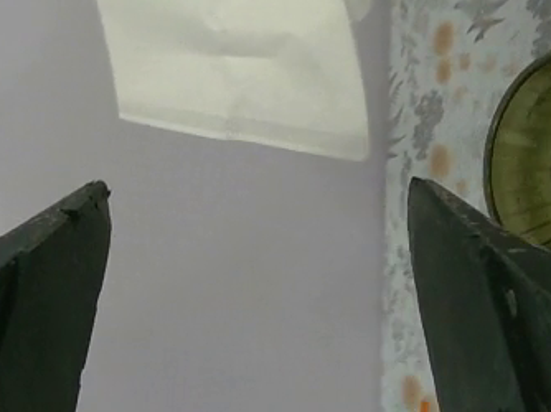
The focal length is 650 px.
**Question:** If we only count the gripper's forward direction, how far is the white paper coffee filter at (220, 9) from the fingertips? Tell me briefly.
**Answer:** Looks like 0.074 m.

**Question:** Exercise: find the lateral displacement from the fingertips to the white paper coffee filter at (220, 9). Tell me briefly.
**Answer:** It comes to 0.012 m to the left.

